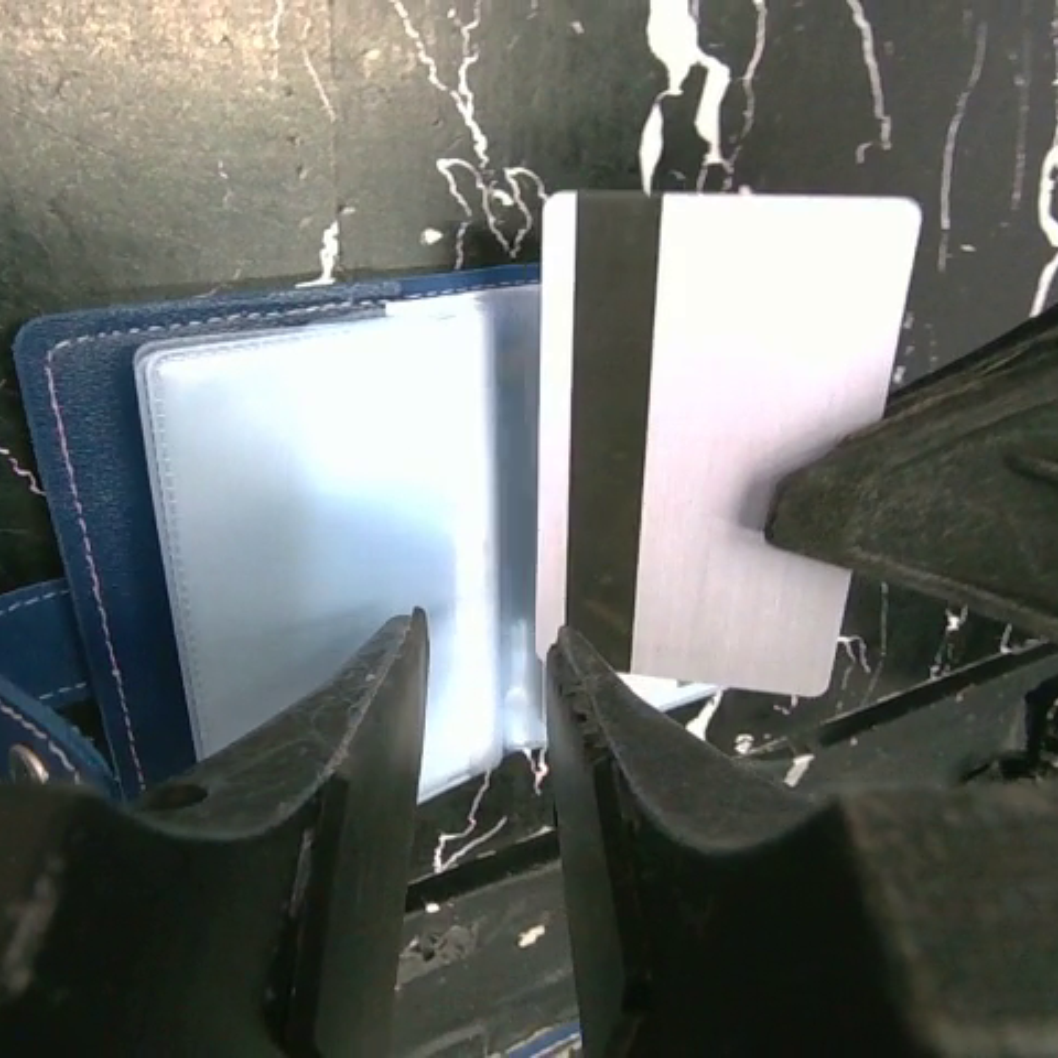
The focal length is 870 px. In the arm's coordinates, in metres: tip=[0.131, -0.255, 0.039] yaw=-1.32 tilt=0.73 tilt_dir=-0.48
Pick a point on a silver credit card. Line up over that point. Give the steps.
Silver credit card: at (741, 441)
Spot straight below the gripper: (442, 613)
Error right in the picture ≈ 0.038 m
Error up in the picture ≈ 0.035 m
Picture right, in the arm's axes = (cos(yaw), sin(yaw)) = (cos(-1.32), sin(-1.32)) = (0.248, -0.969)
Picture up, in the arm's axes = (-sin(yaw), cos(yaw)) = (0.969, 0.248)
Move = error right × picture right + error up × picture up = 0.038 × (0.248, -0.969) + 0.035 × (0.969, 0.248) = (0.043, -0.028) m
New position = tip + move = (0.131, -0.255) + (0.043, -0.028) = (0.174, -0.283) m
Distance to move = √(0.043² + (-0.028)²) = 0.051 m
Lined up before the move (within 0.02 m)? 0.051 ≥ 0.02, so no
